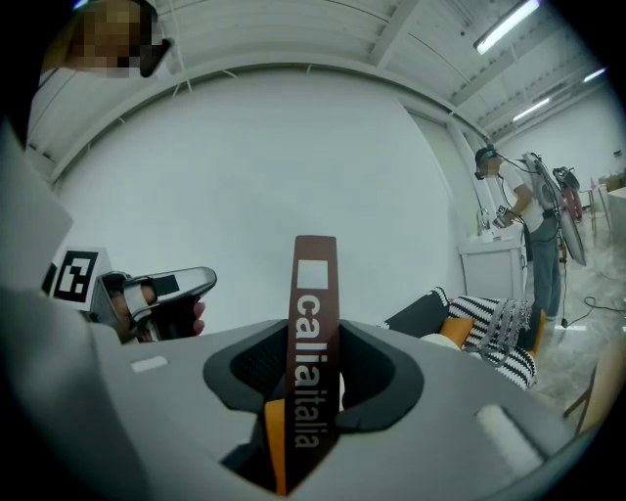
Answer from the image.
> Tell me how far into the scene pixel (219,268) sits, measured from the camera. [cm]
Somewhere near 59.6 cm.
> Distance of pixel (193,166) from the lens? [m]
That's 0.609 m.
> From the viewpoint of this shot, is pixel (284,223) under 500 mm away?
no
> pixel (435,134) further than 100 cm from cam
yes
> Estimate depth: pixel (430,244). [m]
It's 0.893 m away.
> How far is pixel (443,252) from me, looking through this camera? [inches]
The depth is 36.2 in.
